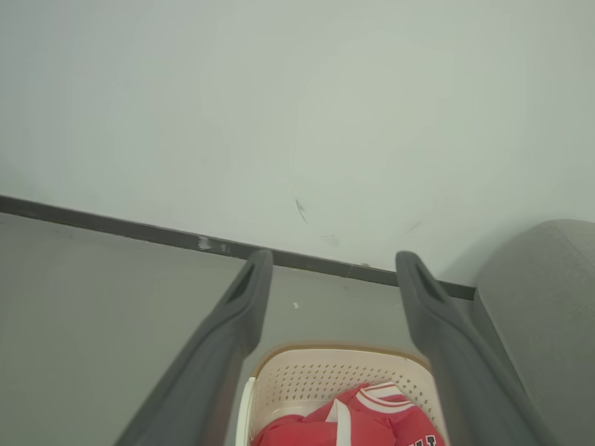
### Is the point at x=380, y=88 in excess of 74 cm from the lens?
No

### So how far away from us is the point at x=555, y=164 in this picture, in centimeters?
53.7

### Need depth of the point at x=363, y=119 from the camera. Use centimeters.
53.9

### What's the depth of the point at x=357, y=150 in this frame, in centimeters?
57.4

### distance from camera to the point at x=48, y=267, in centimeters?
62.6

